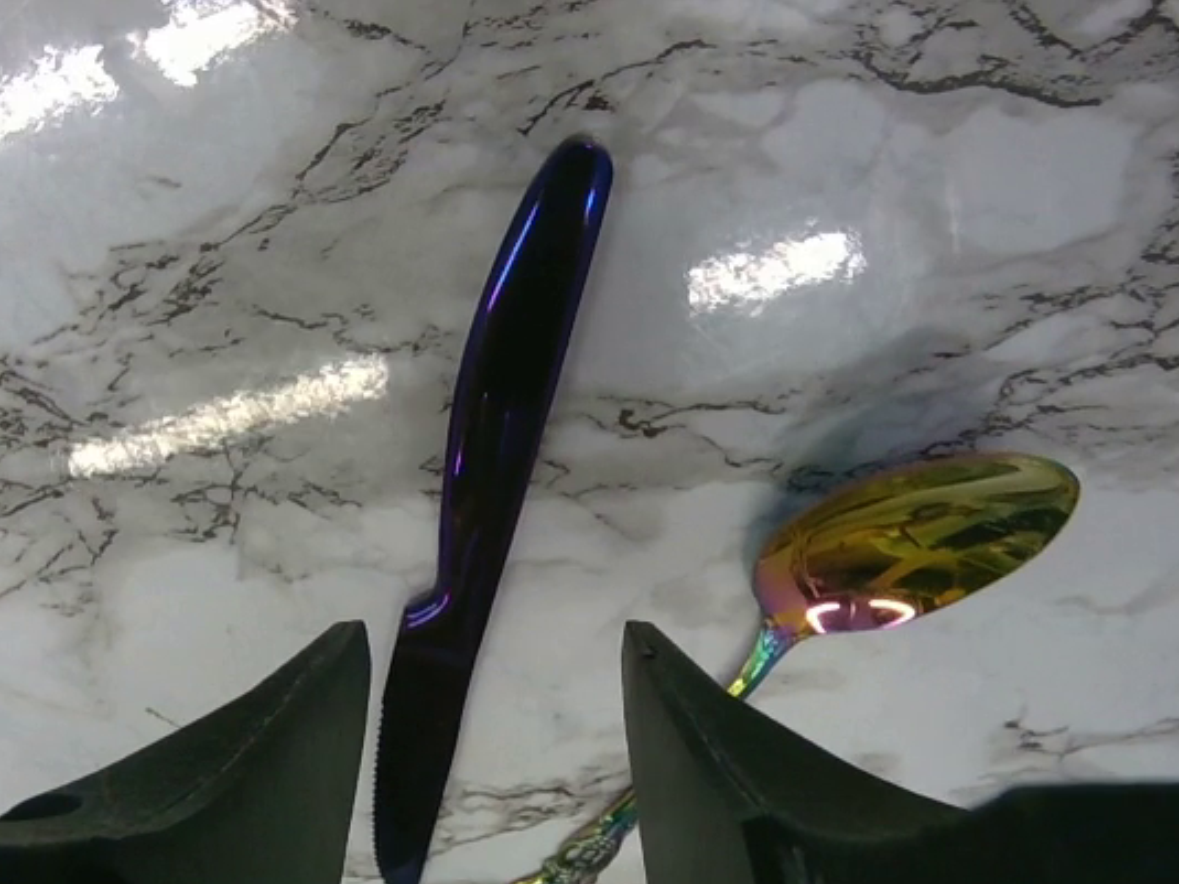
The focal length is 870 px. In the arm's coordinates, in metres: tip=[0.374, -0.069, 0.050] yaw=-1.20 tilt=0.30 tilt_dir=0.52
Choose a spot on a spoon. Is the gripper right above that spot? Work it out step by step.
Spoon: pixel (915, 536)
Going straight down, the gripper lands at: (505, 534)
Offset right in the picture ≈ 0.073 m
Offset up in the picture ≈ 0.014 m
Picture right, in the arm's axes = (cos(yaw), sin(yaw)) = (cos(-1.20), sin(-1.20)) = (0.362, -0.932)
Picture up, in the arm's axes = (-sin(yaw), cos(yaw)) = (0.932, 0.362)
Move = offset right × picture right + offset up × picture up = 0.073 × (0.362, -0.932) + 0.014 × (0.932, 0.362) = (0.039, -0.063) m
Target = tip + move = (0.374, -0.069) + (0.039, -0.063) = (0.413, -0.132) m
Length of the move = √(0.039² + (-0.063)²) = 0.074 m
Lined up (within 0.02 m)? 0.074 ≥ 0.02, so no
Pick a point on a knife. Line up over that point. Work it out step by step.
Knife: pixel (514, 349)
Going straight down, the gripper lands at: (505, 534)
Offset right in the picture ≈ 0.003 m
Offset up in the picture ≈ 0.040 m
Picture right, in the arm's axes = (cos(yaw), sin(yaw)) = (cos(-1.20), sin(-1.20)) = (0.362, -0.932)
Picture up, in the arm's axes = (-sin(yaw), cos(yaw)) = (0.932, 0.362)
Move = offset right × picture right + offset up × picture up = 0.003 × (0.362, -0.932) + 0.040 × (0.932, 0.362) = (0.038, 0.012) m
Target = tip + move = (0.374, -0.069) + (0.038, 0.012) = (0.412, -0.057) m
Length of the move = √(0.038² + 0.012²) = 0.040 m
Lined up to begin with (within 0.02 m)? 0.040 ≥ 0.02, so no
